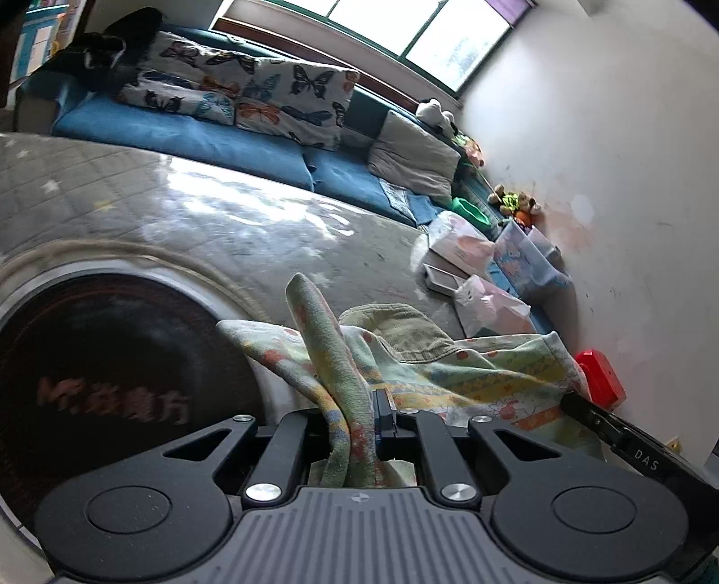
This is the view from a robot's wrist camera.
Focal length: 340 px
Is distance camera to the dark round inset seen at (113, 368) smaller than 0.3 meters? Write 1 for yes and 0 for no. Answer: 1
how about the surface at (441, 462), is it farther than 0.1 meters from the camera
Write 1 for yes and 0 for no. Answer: 0
